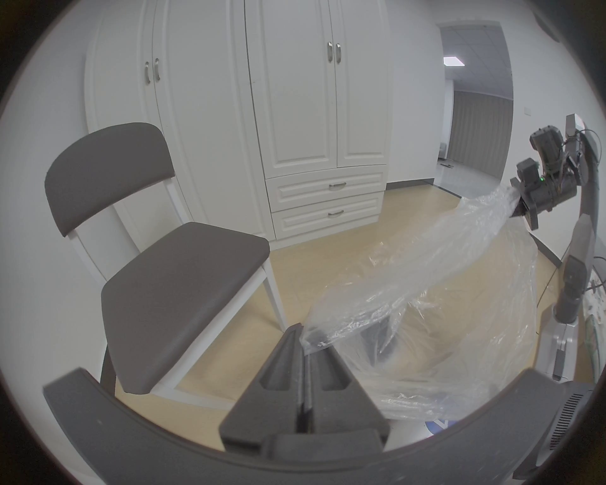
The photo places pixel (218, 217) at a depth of 773mm.
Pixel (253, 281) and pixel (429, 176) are 2691mm apart.
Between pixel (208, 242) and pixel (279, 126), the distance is 600mm.
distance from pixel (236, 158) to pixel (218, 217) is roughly 305mm
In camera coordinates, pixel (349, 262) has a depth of 894mm.
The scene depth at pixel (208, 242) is 366mm.
